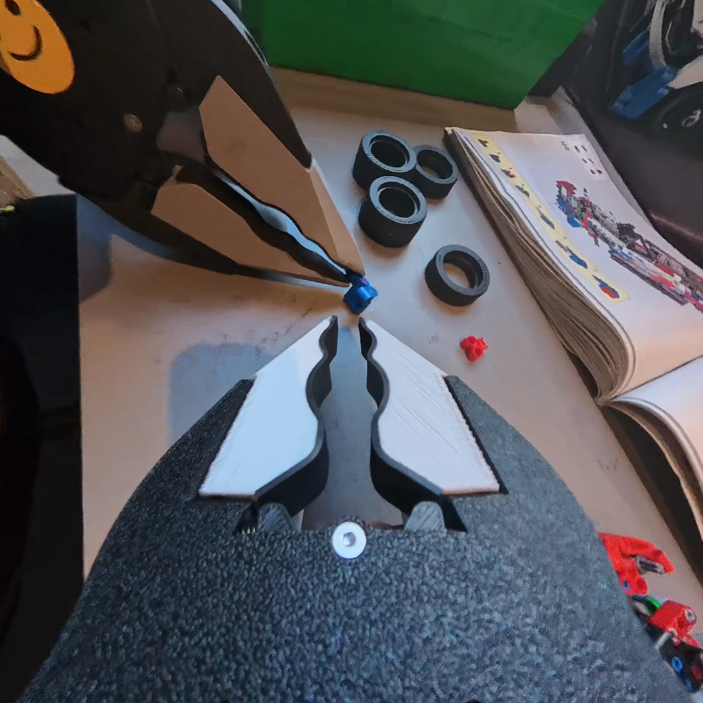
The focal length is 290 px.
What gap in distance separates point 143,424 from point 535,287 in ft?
0.873

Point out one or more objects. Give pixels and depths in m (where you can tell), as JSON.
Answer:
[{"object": "round orange sticker", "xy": [32, 45], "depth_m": 0.091}, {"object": "open manual", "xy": [570, 243], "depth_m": 0.231}, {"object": "part-built model", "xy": [670, 621], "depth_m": 0.136}, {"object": "green bin", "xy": [399, 45], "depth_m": 0.246}, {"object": "pale table", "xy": [190, 323], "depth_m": 0.154}, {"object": "lone tyre", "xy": [456, 275]}]

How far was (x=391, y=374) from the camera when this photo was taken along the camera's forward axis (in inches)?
3.85

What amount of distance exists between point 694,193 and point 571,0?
8.15 inches

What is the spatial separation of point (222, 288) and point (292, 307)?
4.0cm

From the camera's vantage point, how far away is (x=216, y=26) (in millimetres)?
93

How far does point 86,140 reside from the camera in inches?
4.27

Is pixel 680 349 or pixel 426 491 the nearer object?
pixel 426 491

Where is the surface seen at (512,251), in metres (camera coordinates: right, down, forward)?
(0.130, -0.080, 0.238)

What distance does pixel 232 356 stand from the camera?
0.154 m

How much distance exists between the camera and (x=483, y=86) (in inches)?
11.46

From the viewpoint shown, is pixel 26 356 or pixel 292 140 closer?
pixel 292 140

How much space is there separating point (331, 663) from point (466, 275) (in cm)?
22.1

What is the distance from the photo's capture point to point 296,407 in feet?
0.278

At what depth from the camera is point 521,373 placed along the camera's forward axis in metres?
0.200

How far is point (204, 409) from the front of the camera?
0.141m

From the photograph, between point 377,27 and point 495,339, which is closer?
point 495,339

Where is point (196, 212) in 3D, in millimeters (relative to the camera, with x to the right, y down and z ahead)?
(-70, -62, 133)
